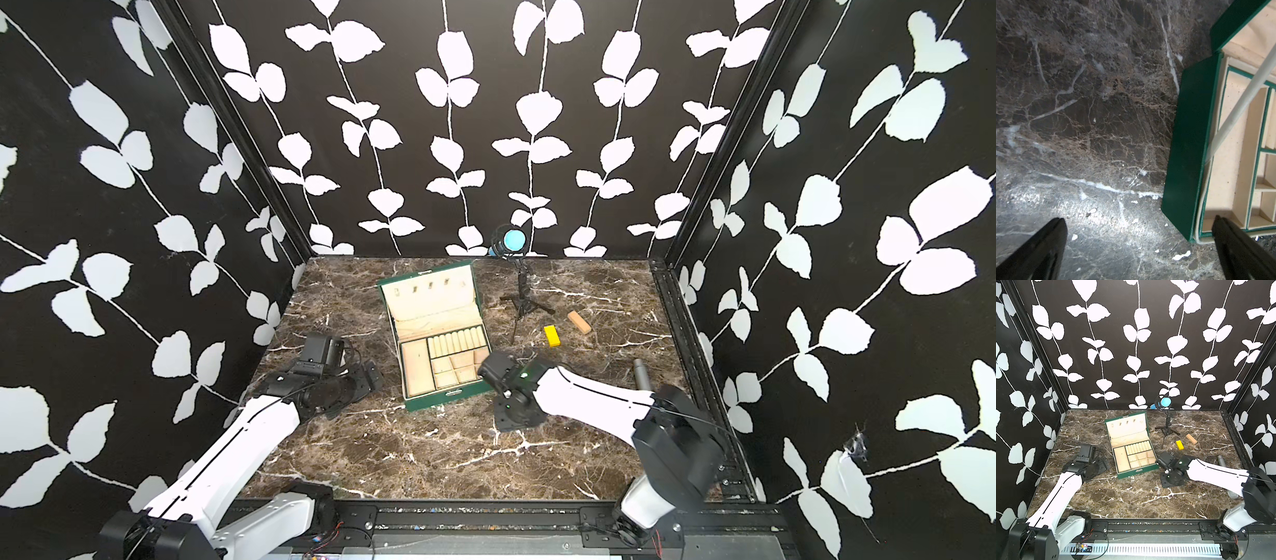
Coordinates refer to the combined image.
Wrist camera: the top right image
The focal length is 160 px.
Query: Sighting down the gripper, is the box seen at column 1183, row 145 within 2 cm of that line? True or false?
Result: false
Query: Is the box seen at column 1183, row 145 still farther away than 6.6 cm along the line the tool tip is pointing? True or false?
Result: true
